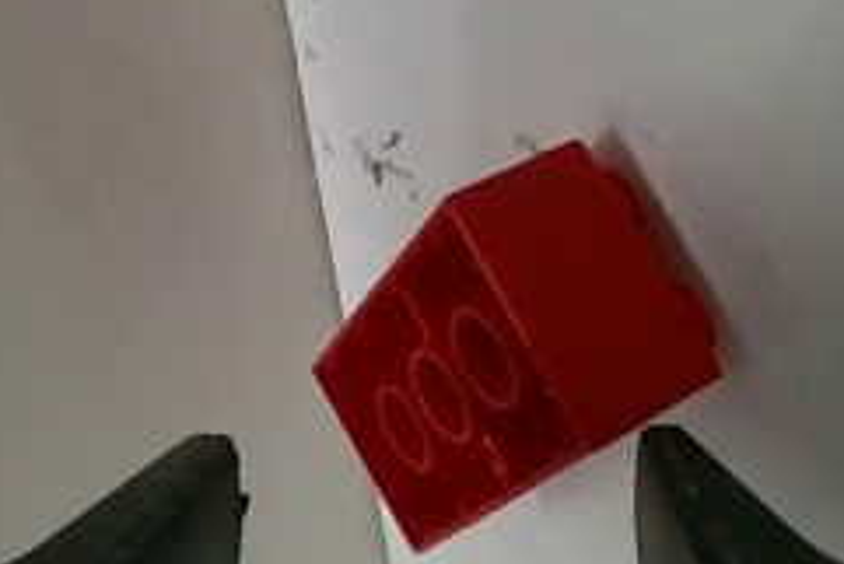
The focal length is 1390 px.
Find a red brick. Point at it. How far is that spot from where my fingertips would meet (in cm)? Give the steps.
Where the fingertips would meet: at (438, 451), depth ≈ 14.9 cm
Red brick: at (516, 341), depth ≈ 15.3 cm
Ahead = object depth - fingertip depth = 15.3 - 14.9 = 0.4 cm
Right of the fingertips ≈ 0.8 cm
Down from the fingertips ≈ -1.2 cm
Distance = √(ahead² + right² + down²) = √(0.4² + 0.8² + (-1.2)²) = 1.5 cm
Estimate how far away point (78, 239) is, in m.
0.213
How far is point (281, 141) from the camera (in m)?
0.228
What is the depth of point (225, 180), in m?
0.223
